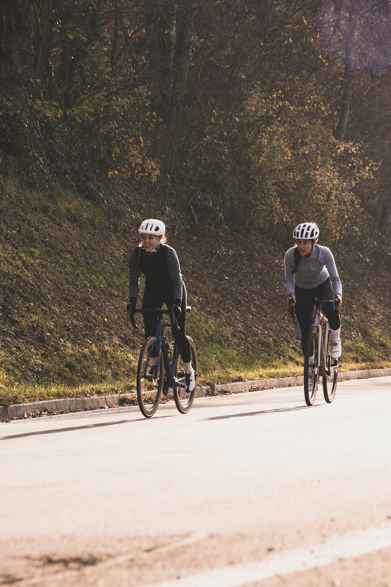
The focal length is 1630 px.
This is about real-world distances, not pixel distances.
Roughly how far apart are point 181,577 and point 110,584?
33cm

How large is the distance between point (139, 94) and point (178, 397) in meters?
24.2

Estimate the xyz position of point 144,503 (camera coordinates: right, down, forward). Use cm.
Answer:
(-30, 124, 962)

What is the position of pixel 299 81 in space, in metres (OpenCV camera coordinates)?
(3.63, -7.40, 56.97)

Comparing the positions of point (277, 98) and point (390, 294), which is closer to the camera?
point (277, 98)

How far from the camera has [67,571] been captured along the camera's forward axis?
7012 millimetres

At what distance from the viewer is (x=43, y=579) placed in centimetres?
680

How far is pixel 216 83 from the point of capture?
4919 cm

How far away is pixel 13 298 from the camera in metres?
29.8

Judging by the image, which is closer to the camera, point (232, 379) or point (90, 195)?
point (232, 379)

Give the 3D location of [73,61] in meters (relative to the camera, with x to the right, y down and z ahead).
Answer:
(-3.11, -5.92, 41.59)

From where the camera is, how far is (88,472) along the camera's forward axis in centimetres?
1184

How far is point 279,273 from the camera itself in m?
55.6

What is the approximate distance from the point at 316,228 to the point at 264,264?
33.1 meters

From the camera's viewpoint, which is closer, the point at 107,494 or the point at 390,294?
the point at 107,494

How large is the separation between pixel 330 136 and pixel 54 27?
69.6ft

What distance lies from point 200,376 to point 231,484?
838 inches

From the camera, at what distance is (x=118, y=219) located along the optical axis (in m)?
44.3

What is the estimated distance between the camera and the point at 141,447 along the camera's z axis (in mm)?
14359

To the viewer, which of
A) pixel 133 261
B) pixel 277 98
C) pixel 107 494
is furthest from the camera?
pixel 277 98

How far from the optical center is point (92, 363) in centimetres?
2958

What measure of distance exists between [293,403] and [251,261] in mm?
30512

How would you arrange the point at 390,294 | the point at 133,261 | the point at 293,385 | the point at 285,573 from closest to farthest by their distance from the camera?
the point at 285,573 → the point at 133,261 → the point at 293,385 → the point at 390,294
